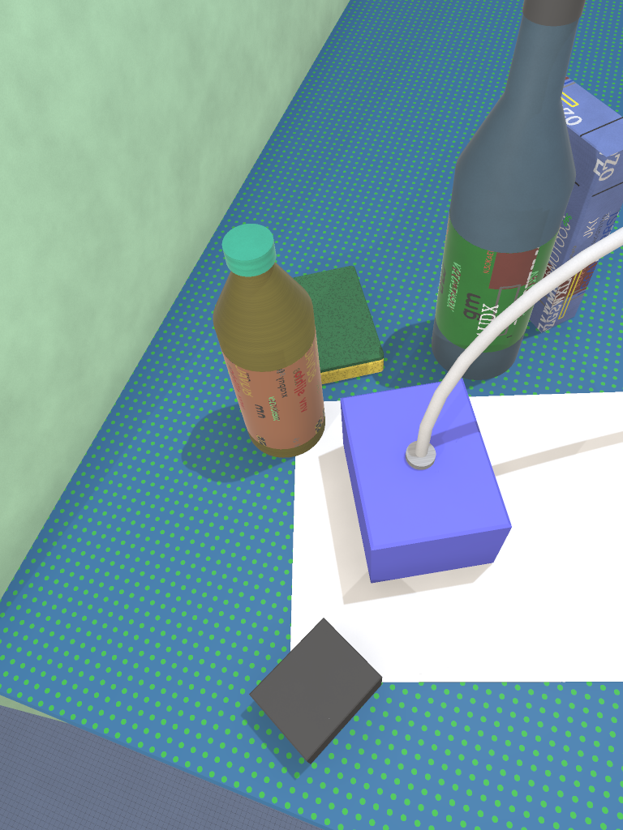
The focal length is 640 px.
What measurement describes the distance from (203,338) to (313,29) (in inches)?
18.37

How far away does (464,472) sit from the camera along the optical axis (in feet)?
1.398

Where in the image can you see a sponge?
(342, 325)

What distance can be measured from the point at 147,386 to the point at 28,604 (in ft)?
0.671

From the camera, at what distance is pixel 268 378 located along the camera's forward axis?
429 mm

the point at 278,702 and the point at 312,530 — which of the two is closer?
the point at 278,702

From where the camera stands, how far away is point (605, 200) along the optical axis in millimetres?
457

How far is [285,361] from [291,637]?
196mm

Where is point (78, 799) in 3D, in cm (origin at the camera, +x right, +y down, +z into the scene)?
(-38.6, 63.7, 105.6)

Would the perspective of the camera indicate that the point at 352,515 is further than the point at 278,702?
Yes

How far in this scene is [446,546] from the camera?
0.420 m

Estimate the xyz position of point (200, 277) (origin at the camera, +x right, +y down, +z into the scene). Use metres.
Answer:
(-0.111, -0.138, 0.642)

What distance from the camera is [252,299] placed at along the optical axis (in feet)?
1.265

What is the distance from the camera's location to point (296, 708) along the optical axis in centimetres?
39.6

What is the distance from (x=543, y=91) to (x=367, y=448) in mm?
238

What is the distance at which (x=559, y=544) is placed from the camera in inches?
18.59

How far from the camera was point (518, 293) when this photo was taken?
1.517 ft

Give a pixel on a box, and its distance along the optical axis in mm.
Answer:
[316, 690], 401 mm

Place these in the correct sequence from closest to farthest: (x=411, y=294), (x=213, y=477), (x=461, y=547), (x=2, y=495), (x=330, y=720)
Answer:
(x=330, y=720) < (x=461, y=547) < (x=2, y=495) < (x=213, y=477) < (x=411, y=294)
